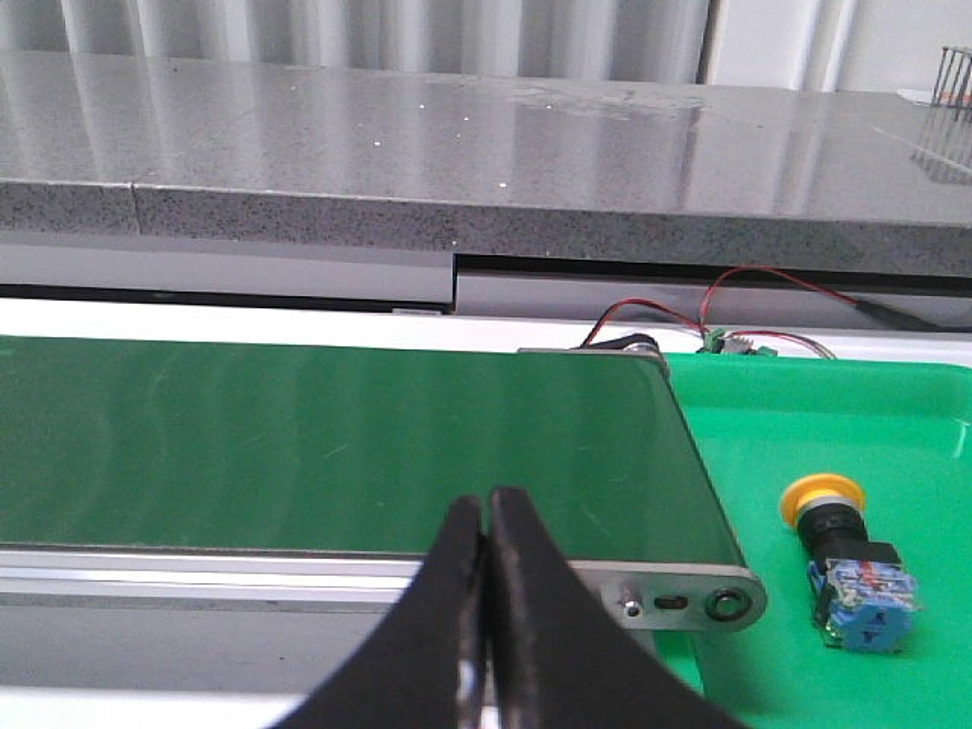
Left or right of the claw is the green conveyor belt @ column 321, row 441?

left

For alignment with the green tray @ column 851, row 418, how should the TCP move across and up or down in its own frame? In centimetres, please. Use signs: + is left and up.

[-22.3, -13.4]

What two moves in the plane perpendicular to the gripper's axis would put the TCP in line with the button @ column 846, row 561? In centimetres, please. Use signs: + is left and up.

[-14.9, -12.4]

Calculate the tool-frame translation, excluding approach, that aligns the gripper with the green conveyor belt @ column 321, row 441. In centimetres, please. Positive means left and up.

[7.2, -7.6]

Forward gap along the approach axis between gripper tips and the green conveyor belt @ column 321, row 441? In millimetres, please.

182

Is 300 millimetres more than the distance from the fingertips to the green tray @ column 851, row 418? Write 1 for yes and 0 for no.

0

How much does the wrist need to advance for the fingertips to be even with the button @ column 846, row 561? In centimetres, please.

16.8

